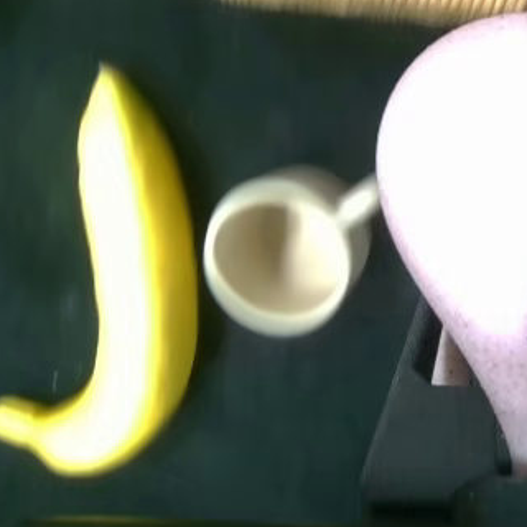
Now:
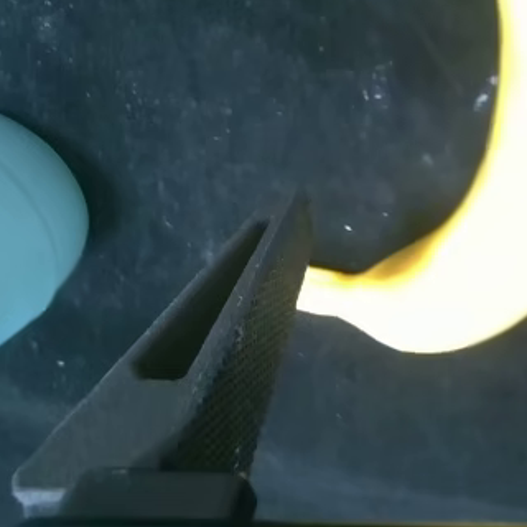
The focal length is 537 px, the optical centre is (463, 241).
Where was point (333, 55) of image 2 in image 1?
[38, 281]
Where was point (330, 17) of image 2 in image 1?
[35, 262]
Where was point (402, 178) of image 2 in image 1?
[83, 351]
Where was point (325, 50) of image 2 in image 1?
[33, 278]
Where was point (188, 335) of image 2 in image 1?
on the gripper
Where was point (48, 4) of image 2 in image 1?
out of view
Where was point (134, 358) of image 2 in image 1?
on the gripper
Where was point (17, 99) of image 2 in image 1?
out of view
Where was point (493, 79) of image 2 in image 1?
hidden
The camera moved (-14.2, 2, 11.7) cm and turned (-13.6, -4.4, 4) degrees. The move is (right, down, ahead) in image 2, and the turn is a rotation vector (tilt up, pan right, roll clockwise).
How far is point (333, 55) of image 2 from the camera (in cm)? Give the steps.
Same point in image 1: (38, 281)
Lens distortion: too large to triangulate
Estimated depth ≈ 13.7 cm
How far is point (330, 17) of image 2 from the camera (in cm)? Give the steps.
Same point in image 1: (35, 262)
Lens distortion: too large to triangulate
Estimated depth ≈ 13.2 cm
